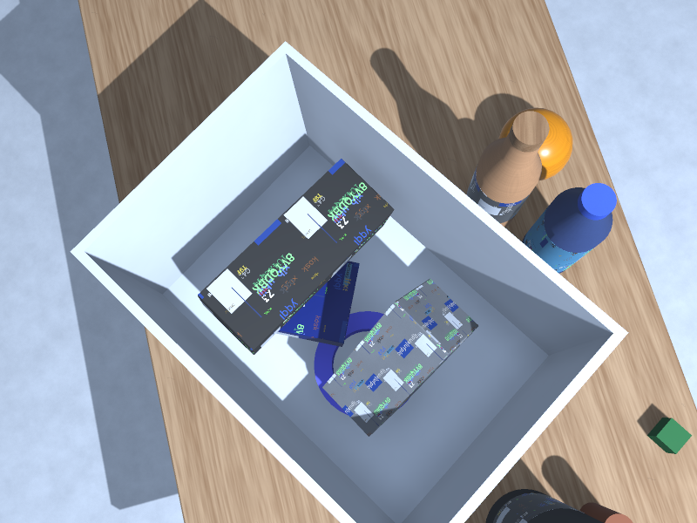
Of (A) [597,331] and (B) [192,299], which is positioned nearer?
(A) [597,331]

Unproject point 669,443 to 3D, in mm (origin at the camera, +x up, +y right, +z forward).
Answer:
(-187, 330, 716)

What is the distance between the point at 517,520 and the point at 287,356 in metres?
0.298

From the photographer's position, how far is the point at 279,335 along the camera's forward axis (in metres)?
0.781

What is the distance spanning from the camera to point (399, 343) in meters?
0.627

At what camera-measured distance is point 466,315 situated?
668 mm

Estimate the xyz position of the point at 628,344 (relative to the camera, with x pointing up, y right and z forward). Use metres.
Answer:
(-0.091, 0.307, 0.764)

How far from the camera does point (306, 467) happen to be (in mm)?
561

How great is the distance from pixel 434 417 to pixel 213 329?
0.263 metres

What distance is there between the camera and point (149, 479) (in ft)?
5.456

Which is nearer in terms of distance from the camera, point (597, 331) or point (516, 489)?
point (597, 331)

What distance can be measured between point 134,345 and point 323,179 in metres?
1.196

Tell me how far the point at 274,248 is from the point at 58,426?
1.278 m

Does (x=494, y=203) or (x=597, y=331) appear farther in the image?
(x=494, y=203)

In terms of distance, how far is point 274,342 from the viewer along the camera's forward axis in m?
0.779

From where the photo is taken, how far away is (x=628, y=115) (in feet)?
5.917

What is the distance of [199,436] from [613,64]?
60.88 inches

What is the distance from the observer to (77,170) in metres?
1.839

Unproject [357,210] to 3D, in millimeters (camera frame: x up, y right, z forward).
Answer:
(50, 9, 687)

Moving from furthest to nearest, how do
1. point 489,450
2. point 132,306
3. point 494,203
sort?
point 494,203 > point 489,450 > point 132,306

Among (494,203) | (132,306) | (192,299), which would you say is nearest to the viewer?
(132,306)

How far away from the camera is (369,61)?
850 mm

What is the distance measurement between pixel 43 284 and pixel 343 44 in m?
1.243
